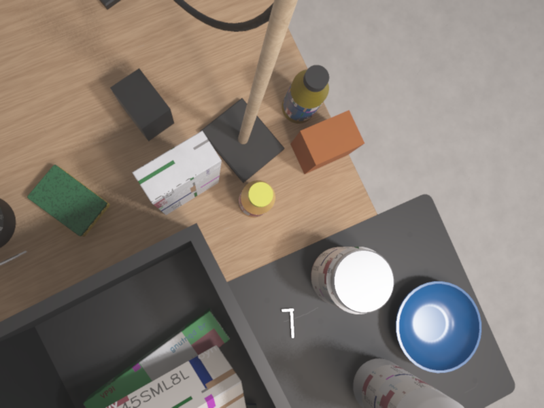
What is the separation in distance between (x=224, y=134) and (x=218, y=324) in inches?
10.21

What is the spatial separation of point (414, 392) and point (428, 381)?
0.181 m

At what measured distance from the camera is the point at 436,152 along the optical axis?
1601 millimetres

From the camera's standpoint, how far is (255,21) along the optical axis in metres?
0.357

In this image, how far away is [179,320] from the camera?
661 mm

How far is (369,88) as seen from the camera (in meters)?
1.592

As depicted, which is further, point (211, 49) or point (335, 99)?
point (335, 99)

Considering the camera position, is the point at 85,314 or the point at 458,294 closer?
the point at 85,314

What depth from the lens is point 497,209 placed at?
5.280 feet

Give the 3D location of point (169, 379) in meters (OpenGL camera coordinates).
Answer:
(-0.120, -0.206, -0.567)

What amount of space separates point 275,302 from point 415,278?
0.211 meters

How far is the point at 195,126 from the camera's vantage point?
69.3cm

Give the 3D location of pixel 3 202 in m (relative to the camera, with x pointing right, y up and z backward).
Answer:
(-0.351, 0.001, -0.632)

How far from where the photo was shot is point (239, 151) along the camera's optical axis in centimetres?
68.2

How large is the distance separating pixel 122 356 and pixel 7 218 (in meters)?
0.233

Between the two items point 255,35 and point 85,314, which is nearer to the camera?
point 85,314

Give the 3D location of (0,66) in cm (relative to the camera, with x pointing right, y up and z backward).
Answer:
(-37.3, 18.8, -66.6)

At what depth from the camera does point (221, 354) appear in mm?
589

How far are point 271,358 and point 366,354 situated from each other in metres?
0.136

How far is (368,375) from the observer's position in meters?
0.651

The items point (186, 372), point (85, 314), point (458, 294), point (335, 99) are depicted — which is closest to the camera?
point (186, 372)

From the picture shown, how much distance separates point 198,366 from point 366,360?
0.825ft

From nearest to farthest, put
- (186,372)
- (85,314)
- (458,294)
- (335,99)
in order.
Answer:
1. (186,372)
2. (85,314)
3. (458,294)
4. (335,99)
